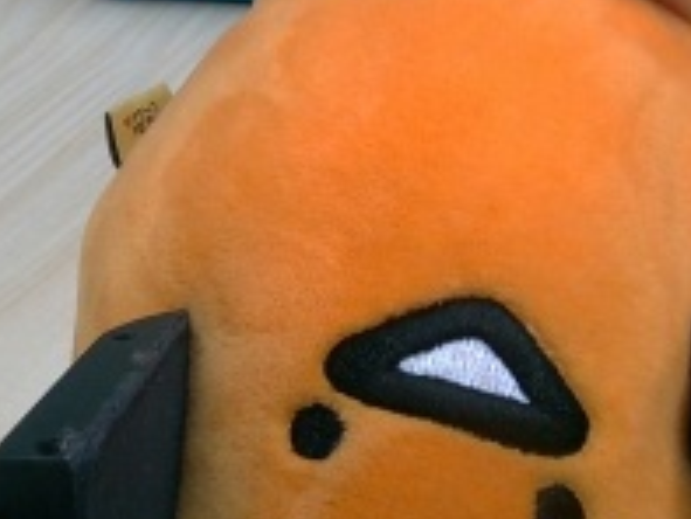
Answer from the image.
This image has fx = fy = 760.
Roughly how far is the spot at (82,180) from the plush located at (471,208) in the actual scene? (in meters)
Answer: About 0.179 meters.
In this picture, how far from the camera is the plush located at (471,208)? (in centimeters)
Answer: About 8.4 centimeters.
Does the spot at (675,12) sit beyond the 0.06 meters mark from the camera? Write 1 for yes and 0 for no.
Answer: 1
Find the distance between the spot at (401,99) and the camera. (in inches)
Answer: About 3.5 inches.
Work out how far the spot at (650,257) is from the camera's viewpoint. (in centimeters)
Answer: About 8.5 centimeters.
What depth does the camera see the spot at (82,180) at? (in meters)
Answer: About 0.236 meters.
